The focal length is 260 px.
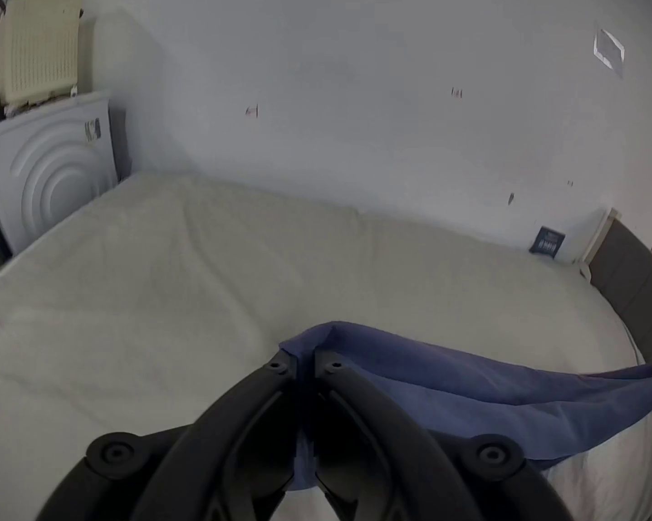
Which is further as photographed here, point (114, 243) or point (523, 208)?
point (523, 208)

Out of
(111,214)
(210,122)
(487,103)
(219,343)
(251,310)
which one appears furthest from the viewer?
(210,122)

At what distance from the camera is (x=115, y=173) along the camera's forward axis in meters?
0.808

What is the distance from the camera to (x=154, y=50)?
0.604 metres

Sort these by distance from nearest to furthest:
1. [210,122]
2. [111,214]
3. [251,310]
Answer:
[251,310] < [111,214] < [210,122]

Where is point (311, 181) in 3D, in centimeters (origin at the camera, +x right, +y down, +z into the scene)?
(-4.7, -27.8, 87.5)

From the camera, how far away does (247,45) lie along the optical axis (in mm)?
607

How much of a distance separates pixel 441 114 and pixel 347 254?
0.544 meters

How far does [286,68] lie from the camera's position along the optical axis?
2.135 feet

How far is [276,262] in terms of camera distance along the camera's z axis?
1.792 ft

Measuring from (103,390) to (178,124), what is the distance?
936 millimetres

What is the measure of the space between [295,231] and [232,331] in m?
0.338

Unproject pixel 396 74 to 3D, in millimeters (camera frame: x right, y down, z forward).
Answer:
(226, -550, 627)

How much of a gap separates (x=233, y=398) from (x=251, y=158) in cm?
91.1

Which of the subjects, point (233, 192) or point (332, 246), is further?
point (233, 192)

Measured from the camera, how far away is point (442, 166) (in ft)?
2.555

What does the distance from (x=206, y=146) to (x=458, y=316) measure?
97.4 centimetres

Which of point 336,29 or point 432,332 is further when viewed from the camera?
point 336,29

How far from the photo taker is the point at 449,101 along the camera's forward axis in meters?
0.649

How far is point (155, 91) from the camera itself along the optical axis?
71.0cm

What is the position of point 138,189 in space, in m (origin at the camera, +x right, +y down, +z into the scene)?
(-0.613, -0.224, 0.677)

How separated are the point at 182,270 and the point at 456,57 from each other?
94.2 centimetres

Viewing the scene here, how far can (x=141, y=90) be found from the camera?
70.4 centimetres
